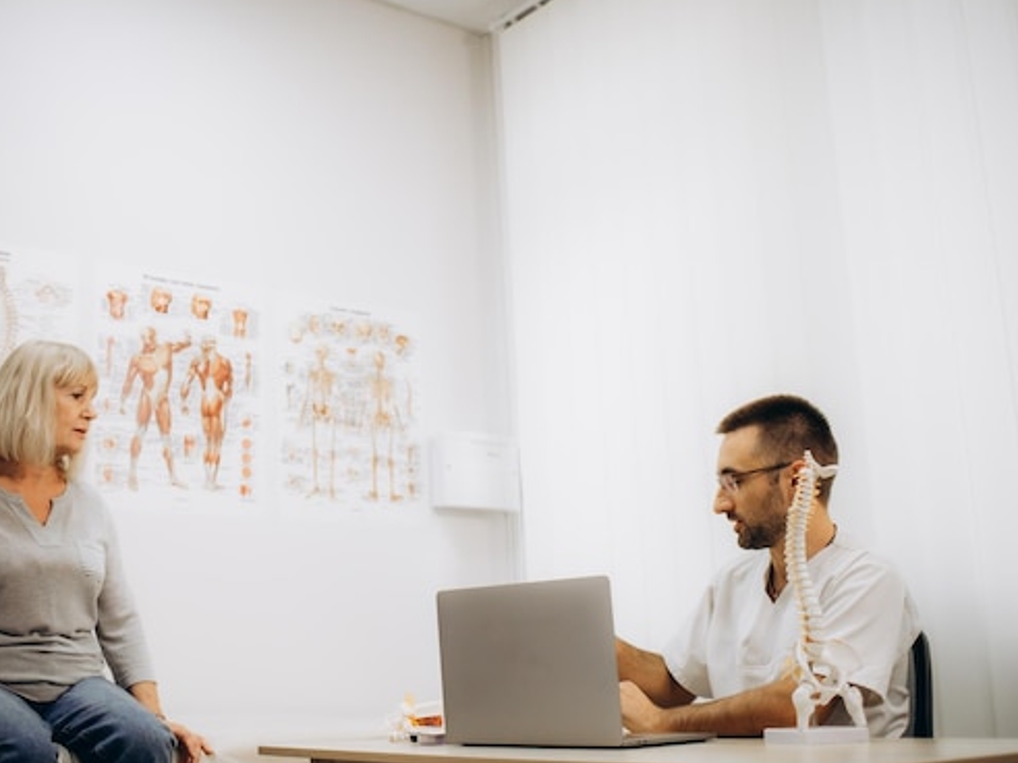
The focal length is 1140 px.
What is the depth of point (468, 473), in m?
3.785
